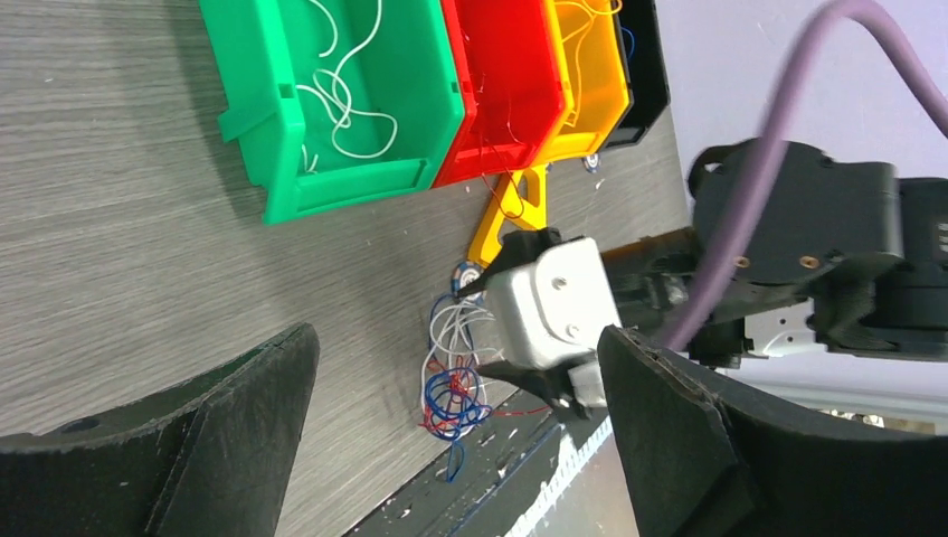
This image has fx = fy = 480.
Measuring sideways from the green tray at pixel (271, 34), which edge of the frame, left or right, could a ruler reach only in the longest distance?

Right.

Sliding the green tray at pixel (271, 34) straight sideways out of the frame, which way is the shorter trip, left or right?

Left.

